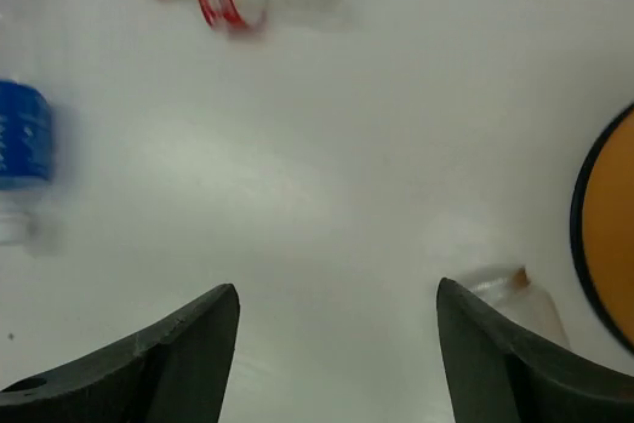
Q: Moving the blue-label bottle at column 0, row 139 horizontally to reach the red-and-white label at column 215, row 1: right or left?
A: right
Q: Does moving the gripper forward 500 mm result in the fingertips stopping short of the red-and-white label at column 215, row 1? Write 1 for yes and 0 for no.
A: 0
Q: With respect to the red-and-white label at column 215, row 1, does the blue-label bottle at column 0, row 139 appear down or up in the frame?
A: down
